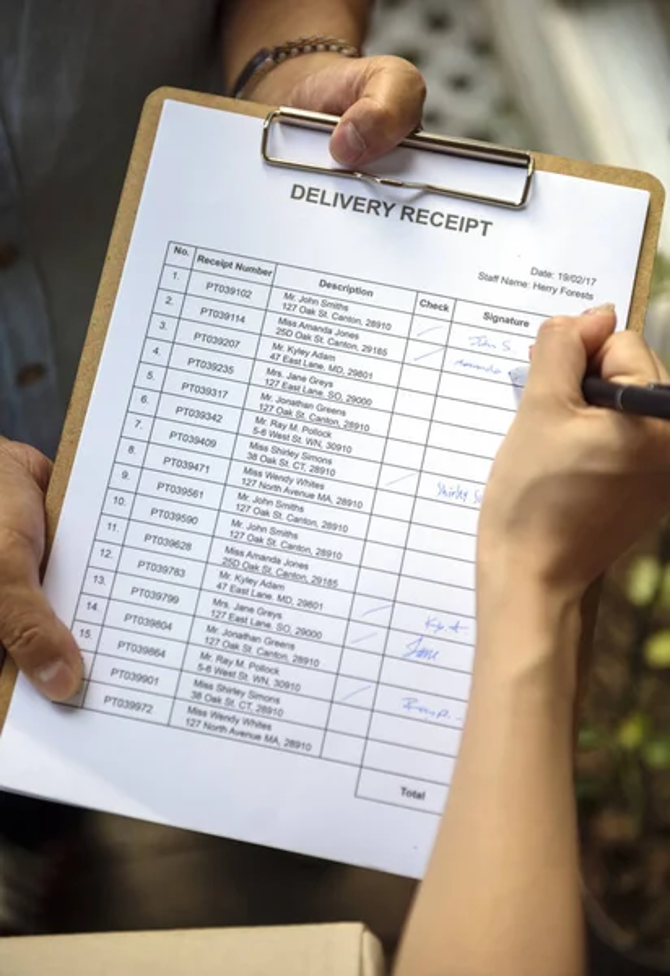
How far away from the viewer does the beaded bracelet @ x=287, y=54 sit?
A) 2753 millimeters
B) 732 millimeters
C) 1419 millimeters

B

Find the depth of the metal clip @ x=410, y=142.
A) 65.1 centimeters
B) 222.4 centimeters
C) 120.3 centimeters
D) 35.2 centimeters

A

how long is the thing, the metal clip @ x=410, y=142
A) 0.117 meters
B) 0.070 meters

A

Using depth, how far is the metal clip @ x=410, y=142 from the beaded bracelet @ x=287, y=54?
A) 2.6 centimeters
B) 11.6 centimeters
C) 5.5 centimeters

B

